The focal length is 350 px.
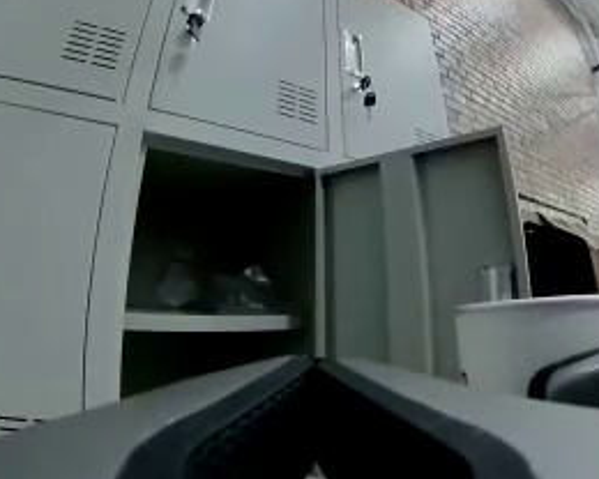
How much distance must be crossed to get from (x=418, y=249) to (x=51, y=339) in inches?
15.86

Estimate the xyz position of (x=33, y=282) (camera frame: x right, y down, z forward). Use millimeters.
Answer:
(-263, 50, 300)

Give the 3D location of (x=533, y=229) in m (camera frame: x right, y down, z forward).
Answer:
(0.881, -0.016, 1.172)

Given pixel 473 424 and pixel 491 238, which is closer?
pixel 473 424

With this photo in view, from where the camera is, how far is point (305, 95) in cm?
50.3

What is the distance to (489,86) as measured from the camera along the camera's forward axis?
174.4 cm

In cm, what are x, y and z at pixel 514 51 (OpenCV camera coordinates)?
(162.7, -135.8, 210.1)

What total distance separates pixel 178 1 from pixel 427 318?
0.537 m

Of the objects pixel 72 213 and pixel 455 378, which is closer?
pixel 72 213

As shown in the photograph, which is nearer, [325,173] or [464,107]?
[325,173]

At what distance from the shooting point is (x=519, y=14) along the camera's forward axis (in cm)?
238.3

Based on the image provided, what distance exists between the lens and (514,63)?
204.8cm

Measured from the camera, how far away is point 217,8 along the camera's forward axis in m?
0.441

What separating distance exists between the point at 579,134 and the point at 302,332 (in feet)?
11.714

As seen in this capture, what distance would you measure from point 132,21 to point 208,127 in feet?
0.591

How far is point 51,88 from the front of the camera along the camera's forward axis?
320 mm

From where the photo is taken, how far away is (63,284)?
0.316 m

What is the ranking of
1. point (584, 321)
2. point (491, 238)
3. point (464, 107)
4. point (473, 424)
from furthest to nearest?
point (464, 107)
point (491, 238)
point (584, 321)
point (473, 424)

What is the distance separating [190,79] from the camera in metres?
0.410

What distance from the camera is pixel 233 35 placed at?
450 mm

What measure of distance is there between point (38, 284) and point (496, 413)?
38.1 cm

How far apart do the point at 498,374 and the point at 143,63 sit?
1.523 ft

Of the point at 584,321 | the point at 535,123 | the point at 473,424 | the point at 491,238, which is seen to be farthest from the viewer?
the point at 535,123
